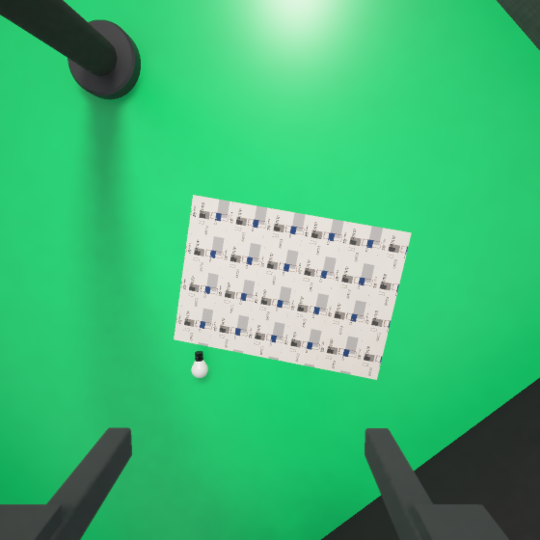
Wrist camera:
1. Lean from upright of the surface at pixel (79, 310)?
~90 deg.
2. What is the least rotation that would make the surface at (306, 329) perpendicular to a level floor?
~90 deg.
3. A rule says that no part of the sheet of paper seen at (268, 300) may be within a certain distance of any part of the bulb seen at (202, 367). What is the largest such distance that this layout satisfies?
~1 cm.
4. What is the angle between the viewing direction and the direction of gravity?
~10 deg.
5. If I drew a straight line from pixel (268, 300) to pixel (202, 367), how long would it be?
~13 cm.
